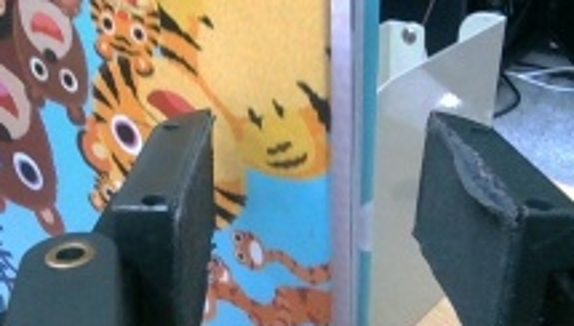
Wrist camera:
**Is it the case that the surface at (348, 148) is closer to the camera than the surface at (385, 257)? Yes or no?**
yes

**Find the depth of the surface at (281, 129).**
10.8 centimetres

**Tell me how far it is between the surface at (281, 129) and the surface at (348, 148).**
1.6 centimetres

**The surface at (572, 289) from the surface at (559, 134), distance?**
172.8 centimetres

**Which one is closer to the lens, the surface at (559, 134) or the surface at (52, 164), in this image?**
the surface at (52, 164)

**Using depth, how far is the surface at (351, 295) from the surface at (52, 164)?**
8.4 centimetres

